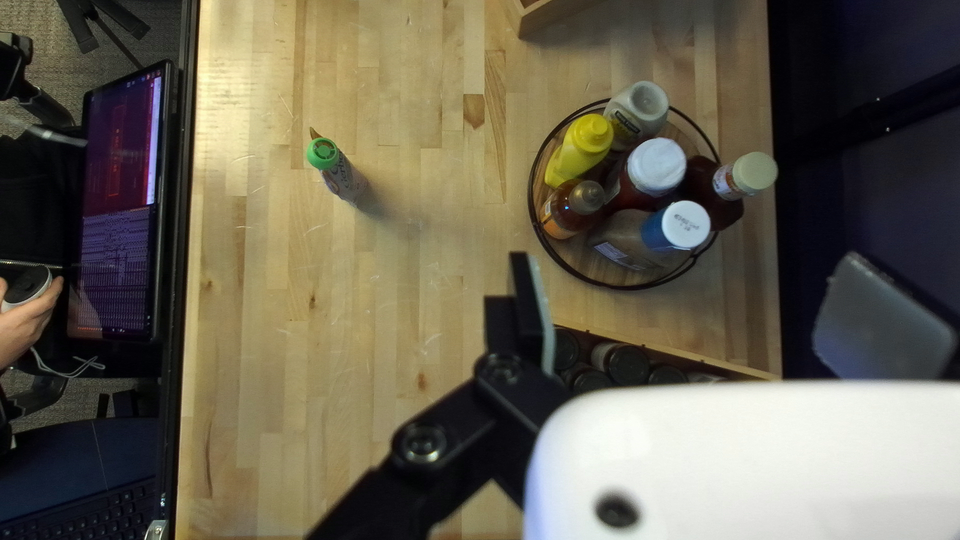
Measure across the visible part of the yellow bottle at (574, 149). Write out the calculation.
Physical span ≈ 4.2 cm
Endpoints: (562, 142), (596, 163)
Span in pixels = √((596 - 562)² + (163 - 142)²) = 40 px
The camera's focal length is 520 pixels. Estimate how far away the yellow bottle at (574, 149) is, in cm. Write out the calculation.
Depth = focal length · physical span / span in pixels = 520 · 4.2 / 40 = 54.6 cm
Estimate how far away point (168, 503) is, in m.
0.654
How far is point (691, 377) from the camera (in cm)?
62.2
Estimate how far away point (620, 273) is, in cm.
65.9
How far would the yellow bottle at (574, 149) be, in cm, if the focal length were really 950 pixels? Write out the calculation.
Depth = focal length · physical span / span in pixels = 950 · 4.2 / 40 = 99.8 cm
